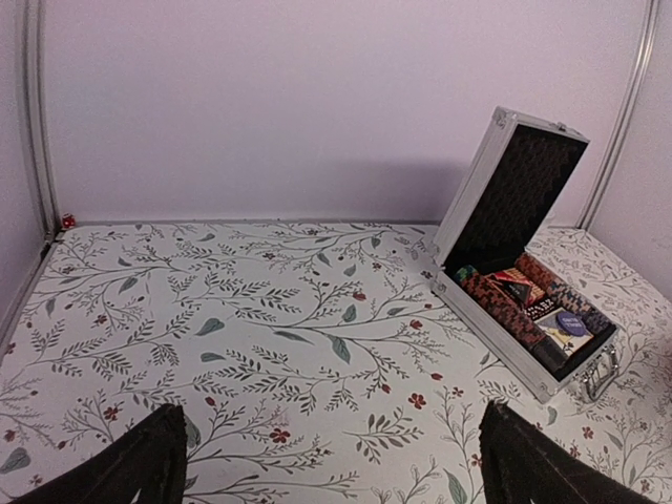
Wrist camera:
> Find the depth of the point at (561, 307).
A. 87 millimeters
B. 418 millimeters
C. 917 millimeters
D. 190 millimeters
B
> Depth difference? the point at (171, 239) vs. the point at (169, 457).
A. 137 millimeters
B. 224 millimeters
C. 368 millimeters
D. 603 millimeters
C
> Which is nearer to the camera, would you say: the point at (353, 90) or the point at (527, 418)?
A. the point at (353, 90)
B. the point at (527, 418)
B
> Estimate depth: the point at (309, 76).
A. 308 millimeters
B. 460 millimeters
B
